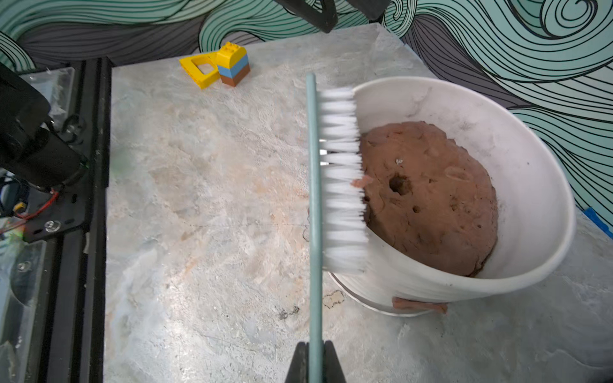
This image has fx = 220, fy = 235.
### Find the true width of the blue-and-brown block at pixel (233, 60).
~7 centimetres

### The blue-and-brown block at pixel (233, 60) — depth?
~43 centimetres

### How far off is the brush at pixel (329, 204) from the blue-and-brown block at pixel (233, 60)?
~45 centimetres

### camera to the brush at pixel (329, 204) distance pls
~9 centimetres

